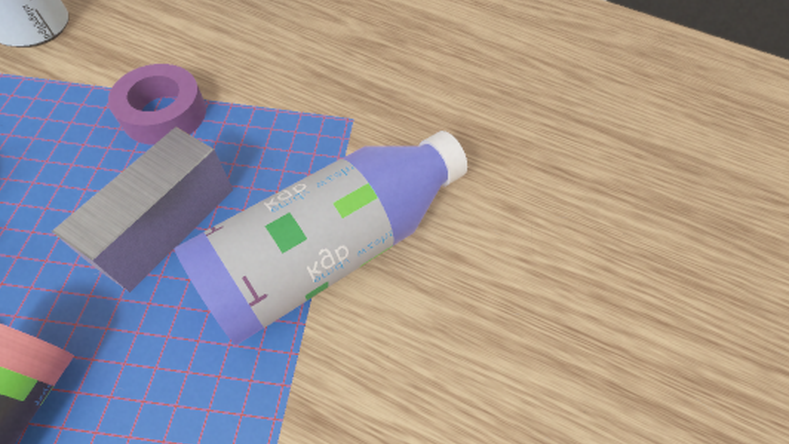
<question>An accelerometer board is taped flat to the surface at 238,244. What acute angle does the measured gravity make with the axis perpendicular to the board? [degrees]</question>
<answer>1 degree.</answer>
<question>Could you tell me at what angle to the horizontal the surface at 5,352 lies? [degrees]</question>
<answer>33 degrees.</answer>
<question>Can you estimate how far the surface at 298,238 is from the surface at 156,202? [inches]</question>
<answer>3.2 inches.</answer>
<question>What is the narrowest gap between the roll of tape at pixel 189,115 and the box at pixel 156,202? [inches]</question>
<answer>1.2 inches.</answer>
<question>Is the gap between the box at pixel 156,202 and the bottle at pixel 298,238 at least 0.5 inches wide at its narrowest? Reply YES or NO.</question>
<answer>YES.</answer>
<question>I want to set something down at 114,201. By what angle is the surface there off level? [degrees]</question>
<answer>0 degrees.</answer>
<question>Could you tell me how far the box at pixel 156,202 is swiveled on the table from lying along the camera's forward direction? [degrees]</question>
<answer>30 degrees.</answer>
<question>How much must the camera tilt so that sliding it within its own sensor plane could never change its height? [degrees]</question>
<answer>30 degrees.</answer>
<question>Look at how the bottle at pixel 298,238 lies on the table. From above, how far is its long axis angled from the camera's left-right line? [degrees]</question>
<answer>36 degrees.</answer>
